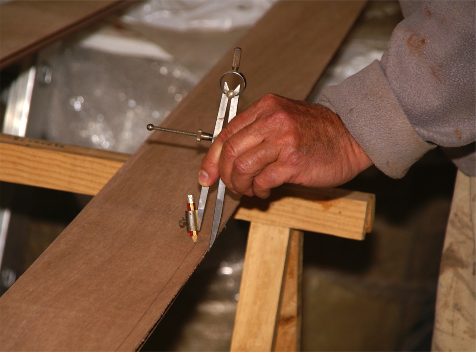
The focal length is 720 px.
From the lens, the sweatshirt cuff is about 22.3 inches away.
